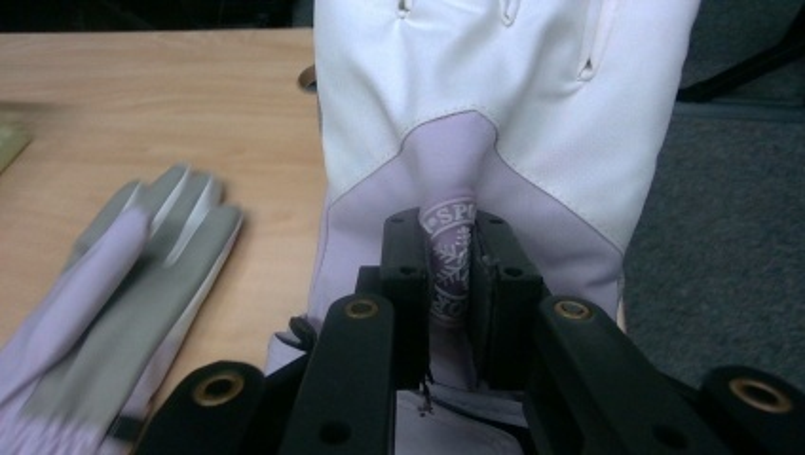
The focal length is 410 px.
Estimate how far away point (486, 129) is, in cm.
10.9
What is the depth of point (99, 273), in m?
0.237
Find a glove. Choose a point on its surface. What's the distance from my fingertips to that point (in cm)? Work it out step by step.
Where the fingertips would meet: pixel (434, 251), depth ~ 11.2 cm
Glove: pixel (88, 355), depth ~ 23.2 cm
Forward = object depth - fingertip depth = 23.2 - 11.2 = 12.0 cm
Right of the fingertips ~ -18.7 cm
Down from the fingertips ~ 6.6 cm
Total distance = sqrt(forward**2 + right**2 + down**2) = sqrt(12.0**2 + (-18.7)**2 + 6.6**2) = 23.2 cm
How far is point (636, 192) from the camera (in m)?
0.120
